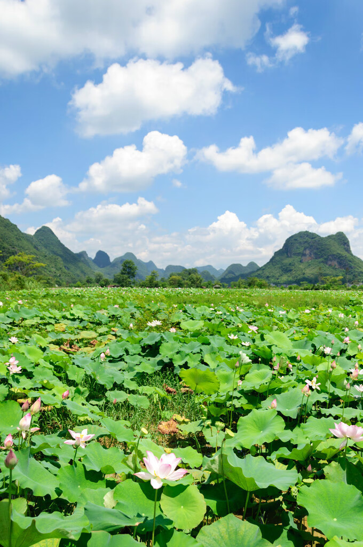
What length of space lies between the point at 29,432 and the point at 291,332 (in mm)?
3866

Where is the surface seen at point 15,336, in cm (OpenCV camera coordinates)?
(-264, 100, 458)

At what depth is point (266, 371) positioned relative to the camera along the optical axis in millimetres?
2629

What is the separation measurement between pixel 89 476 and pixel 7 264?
57044 millimetres

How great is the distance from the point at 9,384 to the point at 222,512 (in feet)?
7.78

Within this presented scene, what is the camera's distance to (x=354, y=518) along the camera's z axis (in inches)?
46.8

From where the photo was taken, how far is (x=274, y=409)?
189 centimetres

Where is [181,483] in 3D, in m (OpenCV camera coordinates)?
(0.00, 0.96, 1.32)

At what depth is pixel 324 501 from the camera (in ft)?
4.18

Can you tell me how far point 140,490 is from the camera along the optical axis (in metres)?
1.25

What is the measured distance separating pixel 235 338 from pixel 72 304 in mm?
5661

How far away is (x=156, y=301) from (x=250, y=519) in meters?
7.19

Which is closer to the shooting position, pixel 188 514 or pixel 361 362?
pixel 188 514

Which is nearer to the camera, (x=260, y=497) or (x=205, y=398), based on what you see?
(x=260, y=497)

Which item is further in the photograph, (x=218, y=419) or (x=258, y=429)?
(x=218, y=419)

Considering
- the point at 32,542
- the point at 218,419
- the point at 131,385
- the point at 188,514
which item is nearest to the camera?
the point at 32,542

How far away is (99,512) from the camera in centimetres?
112

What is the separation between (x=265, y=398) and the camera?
270cm

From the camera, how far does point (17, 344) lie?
3.64 meters

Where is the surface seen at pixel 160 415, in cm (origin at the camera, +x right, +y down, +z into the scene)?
(-19, 128, 260)

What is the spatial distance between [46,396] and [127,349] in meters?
1.74

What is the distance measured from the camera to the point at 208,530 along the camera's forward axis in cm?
108

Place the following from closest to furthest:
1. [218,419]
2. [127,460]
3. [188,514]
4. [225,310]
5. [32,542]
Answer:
[32,542] < [188,514] < [127,460] < [218,419] < [225,310]
